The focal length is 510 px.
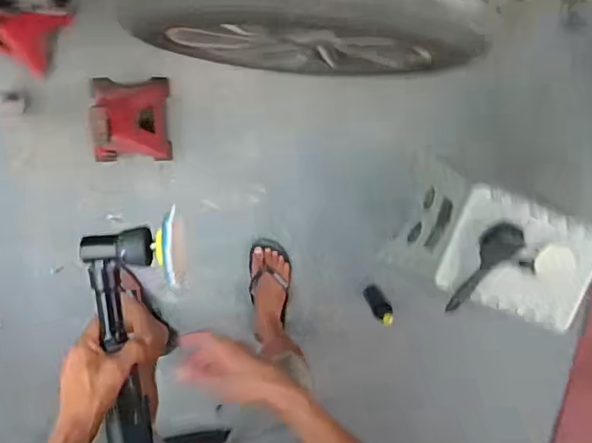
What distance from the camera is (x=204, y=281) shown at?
1.285 metres

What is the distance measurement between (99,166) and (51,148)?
0.123m

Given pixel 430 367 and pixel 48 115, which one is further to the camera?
pixel 430 367

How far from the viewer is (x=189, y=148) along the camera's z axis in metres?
1.223

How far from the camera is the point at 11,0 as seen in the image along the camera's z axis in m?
0.745

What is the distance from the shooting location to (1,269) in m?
1.293

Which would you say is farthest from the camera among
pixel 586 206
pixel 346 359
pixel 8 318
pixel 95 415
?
pixel 346 359

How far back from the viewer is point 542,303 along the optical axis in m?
1.020

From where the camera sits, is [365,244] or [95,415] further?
[365,244]

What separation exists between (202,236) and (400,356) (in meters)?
0.689

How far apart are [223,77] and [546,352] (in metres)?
1.013

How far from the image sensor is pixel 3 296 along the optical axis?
130.1 centimetres

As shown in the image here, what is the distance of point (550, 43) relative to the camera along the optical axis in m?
1.366

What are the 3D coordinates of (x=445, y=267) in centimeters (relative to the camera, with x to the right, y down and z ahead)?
(29.4, 9.0, 101.4)

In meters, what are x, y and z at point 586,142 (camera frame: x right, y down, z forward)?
(0.774, -0.210, 1.374)

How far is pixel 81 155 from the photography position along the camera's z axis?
4.003ft

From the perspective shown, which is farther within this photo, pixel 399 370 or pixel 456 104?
pixel 399 370

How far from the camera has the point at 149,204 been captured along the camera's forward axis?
4.103ft

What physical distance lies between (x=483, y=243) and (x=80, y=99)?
3.086 ft

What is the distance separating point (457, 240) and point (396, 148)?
43.5cm

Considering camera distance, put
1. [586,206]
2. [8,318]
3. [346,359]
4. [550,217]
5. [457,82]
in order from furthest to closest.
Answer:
[346,359], [586,206], [8,318], [457,82], [550,217]

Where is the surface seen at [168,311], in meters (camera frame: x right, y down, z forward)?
(-0.325, 0.228, 1.288)

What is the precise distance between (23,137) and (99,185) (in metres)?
0.212
